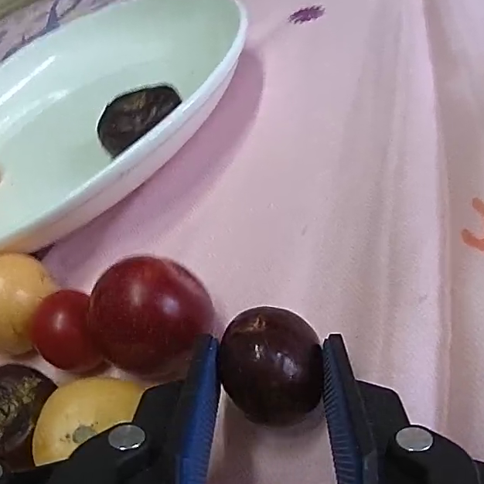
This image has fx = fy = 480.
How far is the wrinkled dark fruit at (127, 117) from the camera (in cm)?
21.9
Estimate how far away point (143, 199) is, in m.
0.214
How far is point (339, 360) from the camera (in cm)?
10.4
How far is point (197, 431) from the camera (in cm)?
8.2
